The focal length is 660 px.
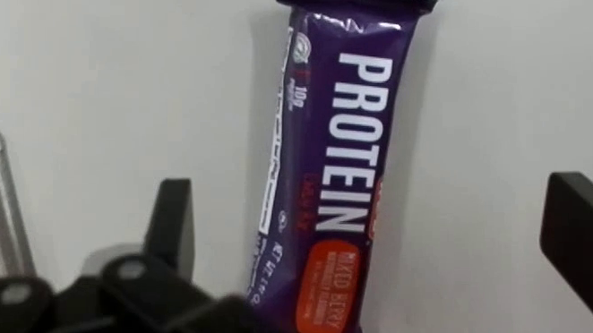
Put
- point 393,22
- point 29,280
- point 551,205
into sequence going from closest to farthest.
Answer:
point 29,280 < point 551,205 < point 393,22

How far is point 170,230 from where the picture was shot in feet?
0.43

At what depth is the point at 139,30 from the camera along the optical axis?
207mm

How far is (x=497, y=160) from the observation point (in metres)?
0.24

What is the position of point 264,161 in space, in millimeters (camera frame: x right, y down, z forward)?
(-11, -2, 225)

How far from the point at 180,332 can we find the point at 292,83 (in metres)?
0.12

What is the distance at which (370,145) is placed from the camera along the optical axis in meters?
0.21

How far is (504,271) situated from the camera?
250 millimetres

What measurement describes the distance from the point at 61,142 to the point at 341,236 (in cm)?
9.7

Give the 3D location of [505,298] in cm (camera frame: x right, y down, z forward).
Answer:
(7.7, 4.9, 25.3)

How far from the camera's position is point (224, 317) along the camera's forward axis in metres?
0.10

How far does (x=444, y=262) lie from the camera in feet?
0.80

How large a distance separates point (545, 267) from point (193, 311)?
187mm

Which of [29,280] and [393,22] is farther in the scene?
[393,22]

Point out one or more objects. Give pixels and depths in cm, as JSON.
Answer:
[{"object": "packet", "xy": [338, 152], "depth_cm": 20.5}]

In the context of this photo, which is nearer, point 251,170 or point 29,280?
point 29,280

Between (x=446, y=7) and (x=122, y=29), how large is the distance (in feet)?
0.35

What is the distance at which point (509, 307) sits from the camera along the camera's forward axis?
25.4 centimetres
